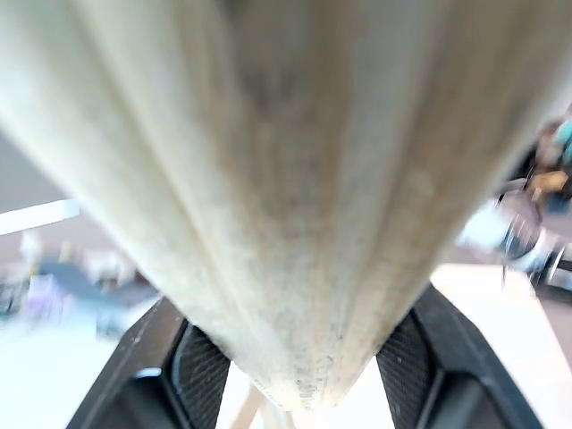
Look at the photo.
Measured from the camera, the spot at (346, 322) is 6.0 centimetres away.
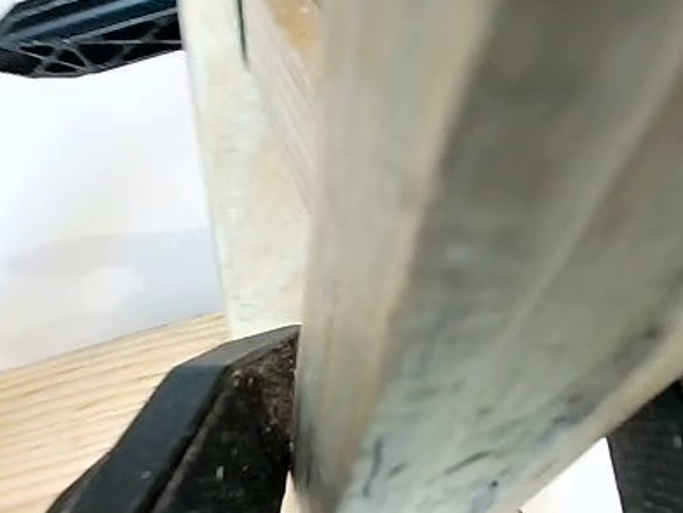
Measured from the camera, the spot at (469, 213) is 3.8 centimetres away.
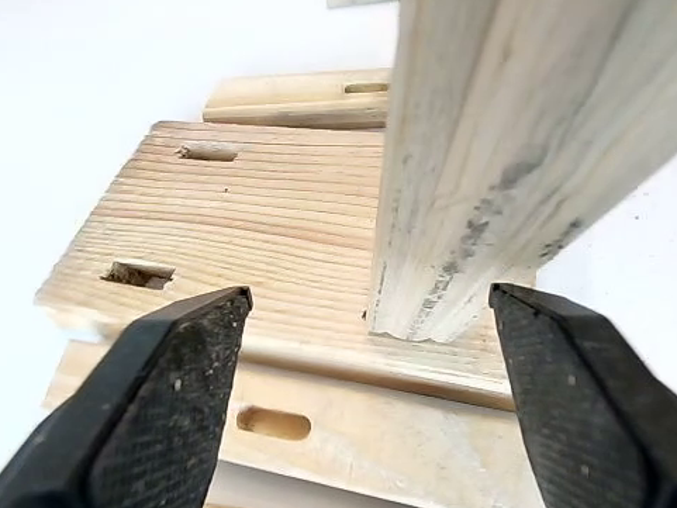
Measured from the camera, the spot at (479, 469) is 13.7 centimetres away.
